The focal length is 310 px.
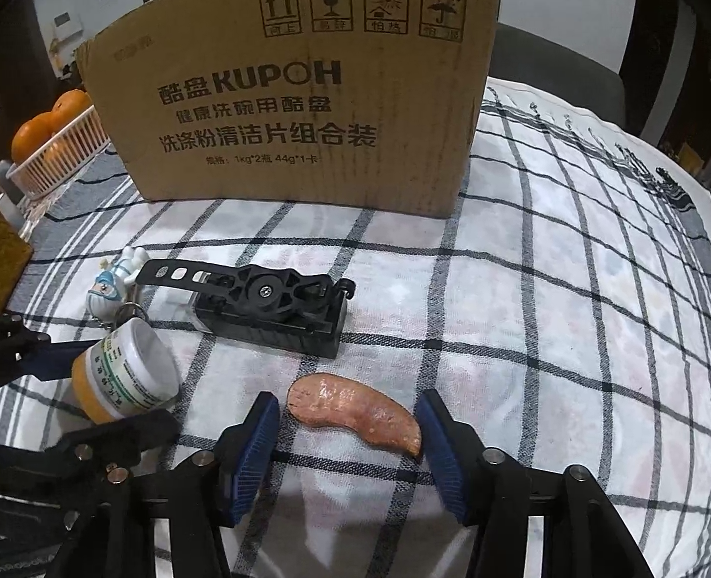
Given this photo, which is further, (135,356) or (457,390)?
(457,390)

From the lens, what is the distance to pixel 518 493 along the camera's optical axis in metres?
0.054

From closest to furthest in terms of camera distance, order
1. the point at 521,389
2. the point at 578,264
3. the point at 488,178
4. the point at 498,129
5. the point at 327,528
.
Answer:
the point at 327,528, the point at 521,389, the point at 578,264, the point at 488,178, the point at 498,129

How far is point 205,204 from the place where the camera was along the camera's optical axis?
19.3 centimetres

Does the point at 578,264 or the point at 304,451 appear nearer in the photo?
the point at 304,451

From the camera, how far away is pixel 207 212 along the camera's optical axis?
188 millimetres

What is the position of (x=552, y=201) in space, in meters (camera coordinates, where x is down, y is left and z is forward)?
(-0.071, -0.152, 0.196)

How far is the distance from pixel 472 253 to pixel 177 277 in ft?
0.497

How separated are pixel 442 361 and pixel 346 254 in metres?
0.074

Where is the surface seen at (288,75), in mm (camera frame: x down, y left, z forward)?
(-98, 29, 114)

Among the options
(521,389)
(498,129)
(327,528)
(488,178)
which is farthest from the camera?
(498,129)

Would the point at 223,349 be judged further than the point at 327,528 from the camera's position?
Yes

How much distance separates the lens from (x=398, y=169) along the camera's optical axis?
0.152 metres

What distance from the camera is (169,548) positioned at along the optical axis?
0.258 ft

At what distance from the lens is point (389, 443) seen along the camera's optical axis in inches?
4.02

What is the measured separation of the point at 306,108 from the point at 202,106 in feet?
0.192

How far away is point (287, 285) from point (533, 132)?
32.1cm

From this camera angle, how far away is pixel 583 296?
0.487 feet

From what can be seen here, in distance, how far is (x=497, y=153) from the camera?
0.759 ft

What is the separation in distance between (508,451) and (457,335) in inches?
2.28

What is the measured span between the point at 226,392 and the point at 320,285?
2.53 inches

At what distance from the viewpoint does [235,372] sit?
0.128 metres

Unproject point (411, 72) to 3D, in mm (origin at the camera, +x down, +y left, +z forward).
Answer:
(-91, -24, 105)
